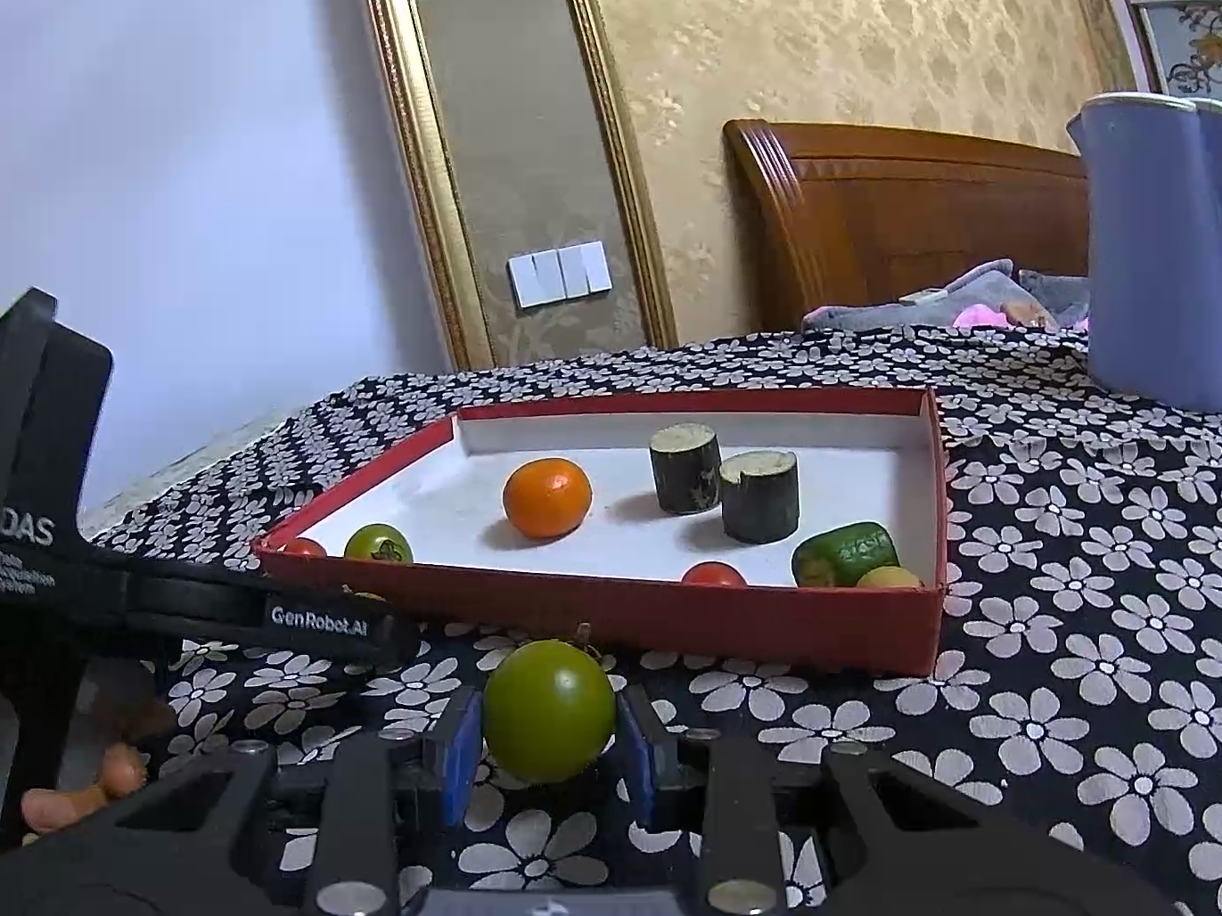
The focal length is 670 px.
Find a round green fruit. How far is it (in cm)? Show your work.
Position in the image: (546, 712)
Edges: (548, 640), (548, 781)
Size in pixels = 781 - 640 = 141 px
Actual size: about 3.0 cm
Distance from the camera = focal length * actual size / size in pixels = 670 * 3.0 / 141 = 14.3 cm
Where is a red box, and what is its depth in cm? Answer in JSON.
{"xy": [868, 450], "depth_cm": 32.9}
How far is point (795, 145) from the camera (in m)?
1.11
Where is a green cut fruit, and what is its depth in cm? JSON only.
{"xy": [839, 555], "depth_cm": 21.0}
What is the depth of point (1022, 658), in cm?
17.1
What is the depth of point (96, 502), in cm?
98.3
